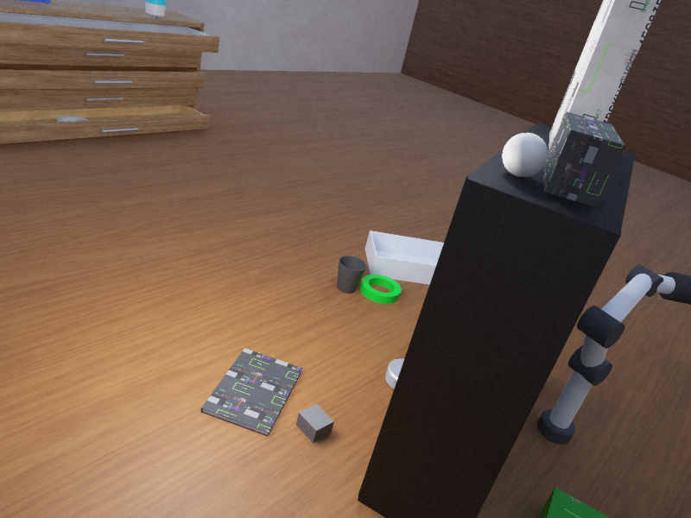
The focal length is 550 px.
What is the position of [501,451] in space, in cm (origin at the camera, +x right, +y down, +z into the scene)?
(22.1, 27.2, 78.2)

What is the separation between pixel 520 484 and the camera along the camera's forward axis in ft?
3.496

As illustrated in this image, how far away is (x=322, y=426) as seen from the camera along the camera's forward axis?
104.1 cm

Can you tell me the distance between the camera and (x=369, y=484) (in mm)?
929

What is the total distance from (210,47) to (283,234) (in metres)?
0.972

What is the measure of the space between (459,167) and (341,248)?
1.265 meters

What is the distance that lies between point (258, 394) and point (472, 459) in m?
0.470

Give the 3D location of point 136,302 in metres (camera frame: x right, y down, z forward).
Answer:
(-0.493, 0.103, 1.298)

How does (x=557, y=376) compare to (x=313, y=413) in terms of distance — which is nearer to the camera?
(x=313, y=413)

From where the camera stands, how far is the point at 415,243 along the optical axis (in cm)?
179.1

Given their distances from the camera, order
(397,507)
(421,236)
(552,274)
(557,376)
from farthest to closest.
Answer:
(421,236) → (557,376) → (397,507) → (552,274)

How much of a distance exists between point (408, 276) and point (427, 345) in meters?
0.883

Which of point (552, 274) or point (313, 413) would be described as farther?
point (313, 413)

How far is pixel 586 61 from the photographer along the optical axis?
80.3 cm

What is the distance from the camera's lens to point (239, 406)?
1.071 meters

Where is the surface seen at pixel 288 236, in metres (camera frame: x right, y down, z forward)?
(-0.179, -0.070, 1.748)

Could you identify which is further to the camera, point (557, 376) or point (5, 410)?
point (557, 376)

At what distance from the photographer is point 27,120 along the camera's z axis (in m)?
2.066

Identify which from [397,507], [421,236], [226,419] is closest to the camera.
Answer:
[397,507]

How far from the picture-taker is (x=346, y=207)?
2049mm

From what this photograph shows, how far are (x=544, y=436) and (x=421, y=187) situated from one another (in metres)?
1.410

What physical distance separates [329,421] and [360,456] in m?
0.086

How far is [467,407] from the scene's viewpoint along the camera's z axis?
78.3cm
